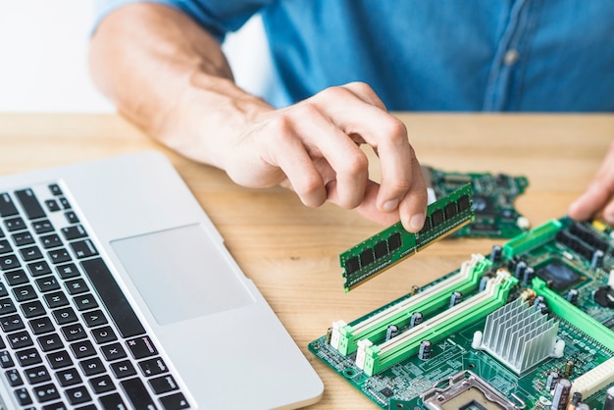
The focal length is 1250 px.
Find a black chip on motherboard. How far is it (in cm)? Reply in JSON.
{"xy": [558, 275], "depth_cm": 107.3}
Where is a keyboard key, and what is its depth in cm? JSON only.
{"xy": [113, 298], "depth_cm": 98.6}
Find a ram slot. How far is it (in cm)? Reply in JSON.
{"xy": [434, 326], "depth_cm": 98.6}
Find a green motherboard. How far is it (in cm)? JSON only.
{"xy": [484, 200], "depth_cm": 116.8}
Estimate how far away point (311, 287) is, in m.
1.053
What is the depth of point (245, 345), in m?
0.965
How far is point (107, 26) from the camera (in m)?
1.329
